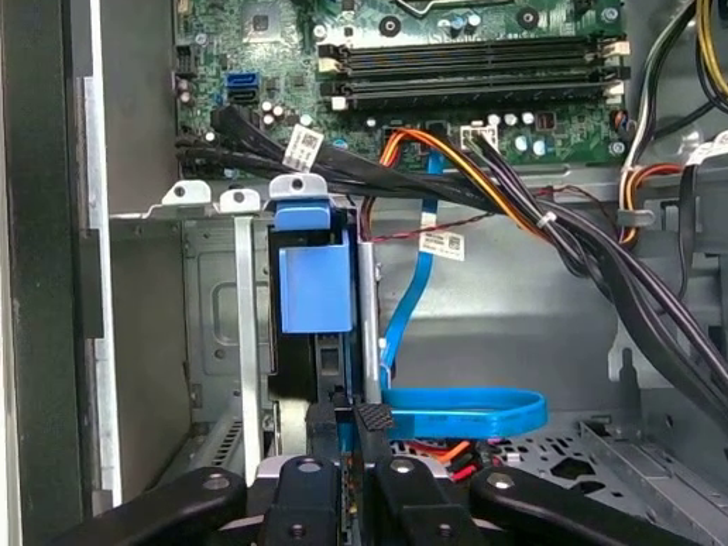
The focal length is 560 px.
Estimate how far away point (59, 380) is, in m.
0.158
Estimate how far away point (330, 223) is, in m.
0.175
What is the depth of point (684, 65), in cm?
30.7
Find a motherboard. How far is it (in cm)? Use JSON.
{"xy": [356, 3], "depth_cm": 31.3}
